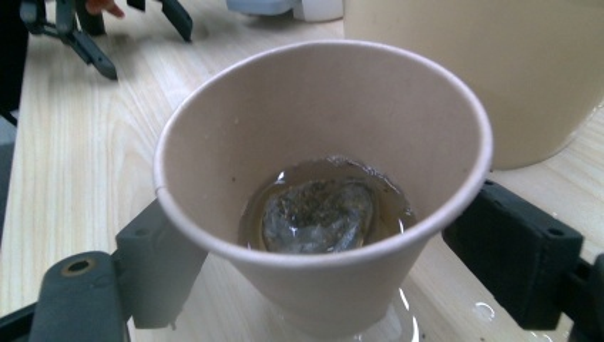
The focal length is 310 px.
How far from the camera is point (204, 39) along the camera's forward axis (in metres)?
0.309

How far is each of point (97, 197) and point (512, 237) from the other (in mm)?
195

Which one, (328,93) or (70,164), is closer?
(328,93)

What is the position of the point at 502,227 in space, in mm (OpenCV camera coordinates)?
(45, 13, 68)

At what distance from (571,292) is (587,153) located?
0.450 feet

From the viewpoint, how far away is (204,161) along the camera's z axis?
79 millimetres

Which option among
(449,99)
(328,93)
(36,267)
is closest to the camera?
(449,99)

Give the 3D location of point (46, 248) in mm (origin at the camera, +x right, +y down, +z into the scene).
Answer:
(-129, 39, 155)

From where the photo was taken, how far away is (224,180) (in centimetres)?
8.7

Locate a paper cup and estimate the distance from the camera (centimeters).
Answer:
(324,193), 9.9 centimeters

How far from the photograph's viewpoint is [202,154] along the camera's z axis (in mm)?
78

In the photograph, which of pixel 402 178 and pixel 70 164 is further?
pixel 70 164

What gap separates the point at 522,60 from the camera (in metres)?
0.111

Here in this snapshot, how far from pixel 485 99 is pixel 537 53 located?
0.023 meters

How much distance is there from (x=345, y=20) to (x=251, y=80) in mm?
102

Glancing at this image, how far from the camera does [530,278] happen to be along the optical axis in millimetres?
62

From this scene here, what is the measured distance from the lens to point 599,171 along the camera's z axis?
14.7cm

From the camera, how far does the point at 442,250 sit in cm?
13.0

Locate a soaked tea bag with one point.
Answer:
(318, 214)
